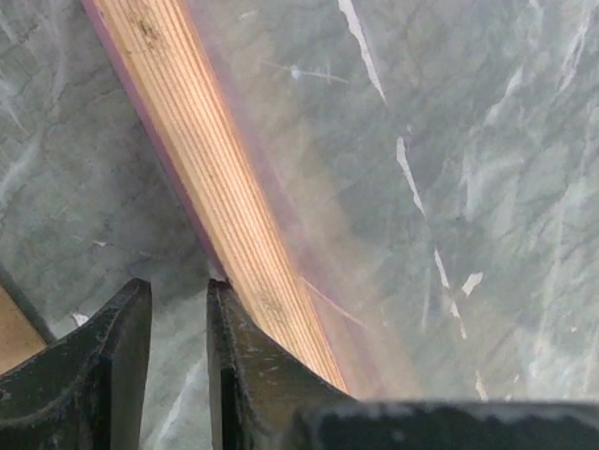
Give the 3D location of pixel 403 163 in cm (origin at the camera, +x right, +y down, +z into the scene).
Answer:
(2.9, -1.8, 17.3)

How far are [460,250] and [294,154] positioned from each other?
0.072 metres

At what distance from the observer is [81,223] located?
0.439ft

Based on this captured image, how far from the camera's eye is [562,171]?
20.3 cm

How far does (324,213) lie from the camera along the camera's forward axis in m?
0.166

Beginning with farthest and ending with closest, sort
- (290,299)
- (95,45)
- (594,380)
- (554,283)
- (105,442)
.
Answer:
1. (594,380)
2. (554,283)
3. (290,299)
4. (95,45)
5. (105,442)

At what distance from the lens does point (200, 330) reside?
161mm

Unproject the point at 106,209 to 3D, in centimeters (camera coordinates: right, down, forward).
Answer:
(-4.8, -0.4, 13.6)

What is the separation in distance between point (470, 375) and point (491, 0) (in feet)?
0.419

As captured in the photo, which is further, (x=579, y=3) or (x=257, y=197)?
(x=579, y=3)

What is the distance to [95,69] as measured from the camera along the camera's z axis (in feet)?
0.405

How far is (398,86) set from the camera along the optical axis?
0.163m

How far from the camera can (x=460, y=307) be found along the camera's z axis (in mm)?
205

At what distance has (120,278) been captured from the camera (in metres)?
0.144

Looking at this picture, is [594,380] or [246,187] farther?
[594,380]

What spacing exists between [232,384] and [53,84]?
8.0cm

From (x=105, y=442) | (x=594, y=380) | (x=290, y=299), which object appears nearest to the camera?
(x=105, y=442)

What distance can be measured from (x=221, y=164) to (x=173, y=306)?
0.155 ft

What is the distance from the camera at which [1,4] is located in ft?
0.362

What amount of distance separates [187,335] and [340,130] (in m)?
0.071

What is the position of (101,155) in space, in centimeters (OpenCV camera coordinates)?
(-4.7, -1.7, 13.1)

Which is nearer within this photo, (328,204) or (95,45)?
(95,45)

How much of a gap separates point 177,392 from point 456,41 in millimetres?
127
